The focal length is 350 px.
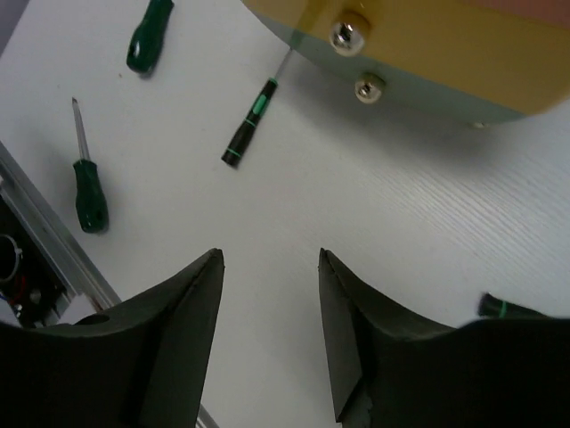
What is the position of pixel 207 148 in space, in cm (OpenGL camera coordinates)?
(-8.8, 7.9, -39.1)

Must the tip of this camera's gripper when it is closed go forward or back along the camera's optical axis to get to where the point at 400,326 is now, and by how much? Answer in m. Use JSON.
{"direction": "back", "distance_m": 0.078}

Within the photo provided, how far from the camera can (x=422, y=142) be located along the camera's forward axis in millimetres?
303

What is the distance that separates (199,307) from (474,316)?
25.5cm

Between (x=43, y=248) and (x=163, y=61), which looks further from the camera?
(x=43, y=248)

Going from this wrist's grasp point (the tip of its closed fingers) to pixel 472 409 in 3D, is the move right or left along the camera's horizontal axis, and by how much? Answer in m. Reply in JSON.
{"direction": "right", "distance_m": 0.025}

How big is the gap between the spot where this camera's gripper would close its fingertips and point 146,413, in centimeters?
8.4

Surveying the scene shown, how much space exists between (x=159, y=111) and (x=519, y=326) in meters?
0.448

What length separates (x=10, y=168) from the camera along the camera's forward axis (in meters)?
0.531

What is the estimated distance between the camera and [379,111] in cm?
31.8

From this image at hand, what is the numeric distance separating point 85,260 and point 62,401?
47.1 centimetres

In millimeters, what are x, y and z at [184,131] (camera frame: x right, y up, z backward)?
(-117, 102, -404)

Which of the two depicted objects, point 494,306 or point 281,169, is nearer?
point 494,306

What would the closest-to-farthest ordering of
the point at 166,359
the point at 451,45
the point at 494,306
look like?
1. the point at 166,359
2. the point at 451,45
3. the point at 494,306

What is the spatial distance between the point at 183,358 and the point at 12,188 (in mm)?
589

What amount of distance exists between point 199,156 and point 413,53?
26.4 cm

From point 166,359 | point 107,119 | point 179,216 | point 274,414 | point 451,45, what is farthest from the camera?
point 107,119

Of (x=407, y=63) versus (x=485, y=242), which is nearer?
(x=407, y=63)

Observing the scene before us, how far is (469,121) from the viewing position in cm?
25.0

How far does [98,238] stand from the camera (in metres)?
0.448

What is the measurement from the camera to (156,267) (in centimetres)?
40.8

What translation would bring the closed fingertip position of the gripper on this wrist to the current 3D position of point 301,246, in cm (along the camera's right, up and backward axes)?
(2.2, -1.0, -19.1)

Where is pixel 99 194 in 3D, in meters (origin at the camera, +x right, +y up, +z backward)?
(-0.235, 0.031, -0.437)

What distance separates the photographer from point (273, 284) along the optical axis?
34.9cm

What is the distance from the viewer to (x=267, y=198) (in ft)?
1.173

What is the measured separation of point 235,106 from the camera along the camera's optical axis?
0.379m

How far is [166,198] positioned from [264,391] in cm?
23.8
